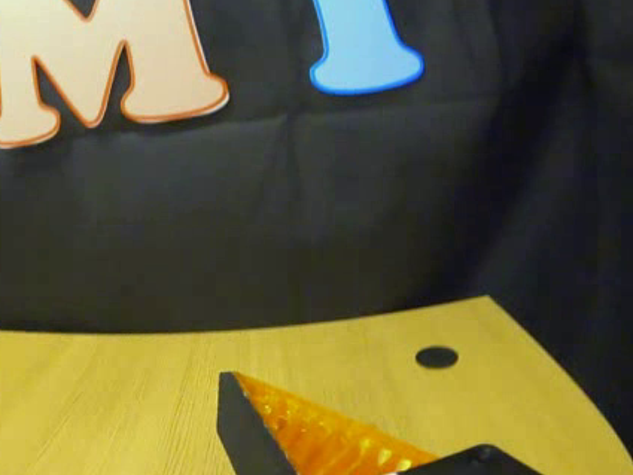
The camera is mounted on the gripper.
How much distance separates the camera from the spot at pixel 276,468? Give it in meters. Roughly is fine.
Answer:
Around 0.11 m.
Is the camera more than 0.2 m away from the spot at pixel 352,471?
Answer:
No.
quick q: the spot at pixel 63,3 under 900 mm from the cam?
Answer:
Yes.
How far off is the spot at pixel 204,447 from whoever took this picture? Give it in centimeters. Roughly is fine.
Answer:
Around 40 cm.
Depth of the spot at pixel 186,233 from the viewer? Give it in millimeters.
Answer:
Around 584 mm.
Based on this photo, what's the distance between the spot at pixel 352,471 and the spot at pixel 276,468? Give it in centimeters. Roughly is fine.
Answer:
Around 2 cm.
